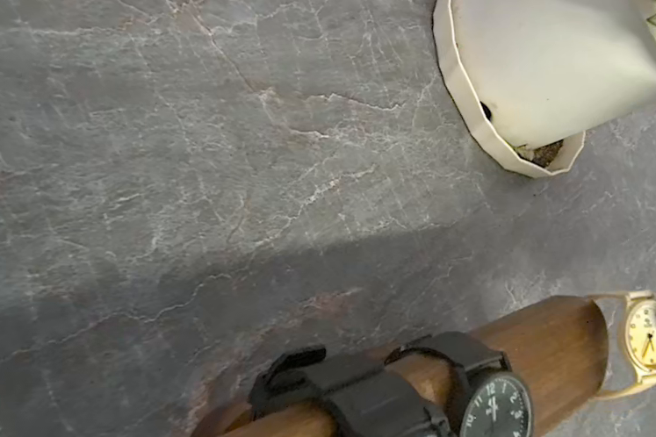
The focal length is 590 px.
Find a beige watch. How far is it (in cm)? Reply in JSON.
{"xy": [645, 339], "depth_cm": 26.9}
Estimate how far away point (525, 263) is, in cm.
41.7
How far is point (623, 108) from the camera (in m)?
0.379
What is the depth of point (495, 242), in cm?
39.9
